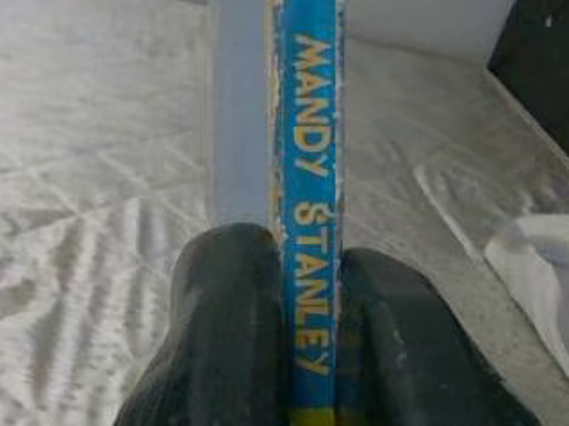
Let me know the depth of the blue book at pixel <311, 154>. Tell me briefly.

Maybe 8.2 cm.

Please report the distance between the lens and the spot at <398, 270>. Tell me briefly.

8.4 cm.

Check whether the distance from the camera to the spot at <280, 346> exceeds 3.6 cm.

Yes

Tell me the distance from the camera to the spot at <266, 280>. Tell me briefly.

It's roughly 8.3 cm from the lens.

